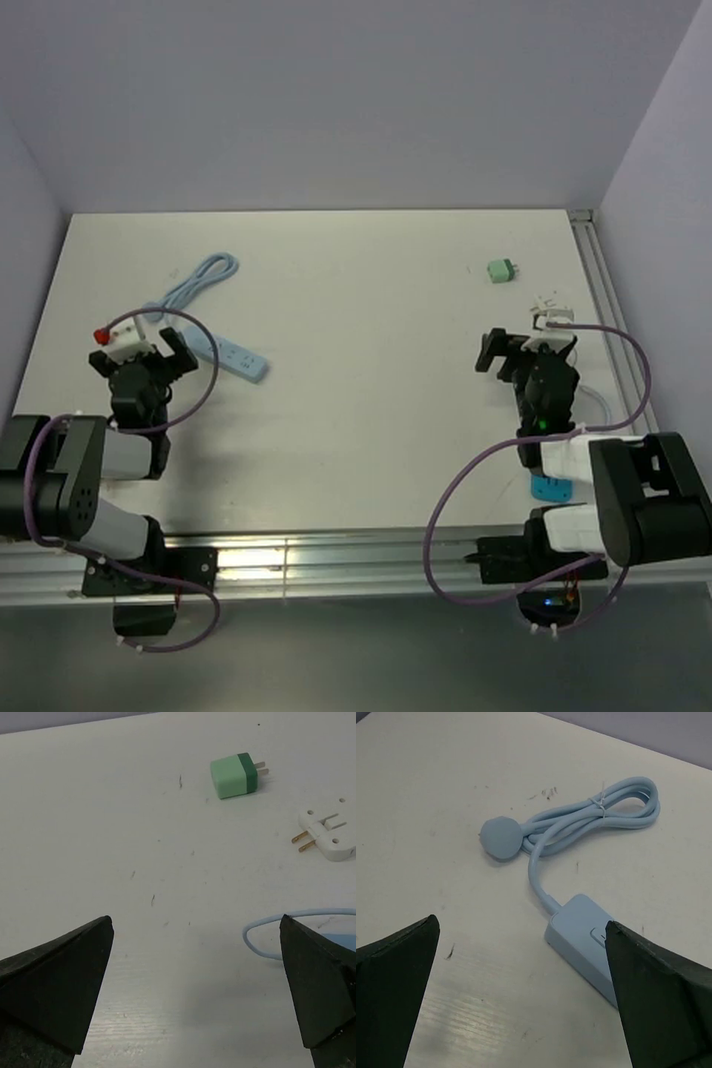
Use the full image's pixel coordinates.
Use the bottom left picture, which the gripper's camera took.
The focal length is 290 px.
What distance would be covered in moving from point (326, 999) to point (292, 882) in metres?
0.178

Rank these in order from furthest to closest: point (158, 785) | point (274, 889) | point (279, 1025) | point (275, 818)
point (158, 785) > point (275, 818) > point (274, 889) > point (279, 1025)

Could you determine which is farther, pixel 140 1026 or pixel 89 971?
pixel 140 1026

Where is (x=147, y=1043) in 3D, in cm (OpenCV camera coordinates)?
(-2.2, 10.9, 20.8)

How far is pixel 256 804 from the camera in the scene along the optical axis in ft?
1.009

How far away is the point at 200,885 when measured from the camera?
268 mm

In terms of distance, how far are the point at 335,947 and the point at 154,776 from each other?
32.2 centimetres

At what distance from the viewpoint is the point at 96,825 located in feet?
1.100

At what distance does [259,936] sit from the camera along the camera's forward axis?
0.762ft

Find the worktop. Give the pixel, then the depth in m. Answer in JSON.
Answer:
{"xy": [73, 823], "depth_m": 0.344}

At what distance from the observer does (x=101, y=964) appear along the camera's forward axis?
139 millimetres

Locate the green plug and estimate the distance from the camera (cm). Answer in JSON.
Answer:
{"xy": [235, 776], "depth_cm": 30.0}

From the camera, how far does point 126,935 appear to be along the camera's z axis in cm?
25.6

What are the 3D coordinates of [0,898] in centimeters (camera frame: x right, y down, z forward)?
(-17.6, 0.8, 30.5)

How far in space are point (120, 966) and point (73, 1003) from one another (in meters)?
0.132

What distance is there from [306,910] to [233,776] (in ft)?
0.519

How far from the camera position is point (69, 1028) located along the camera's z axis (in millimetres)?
110

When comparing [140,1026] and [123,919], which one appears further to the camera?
[123,919]

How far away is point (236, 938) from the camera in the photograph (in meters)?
0.236
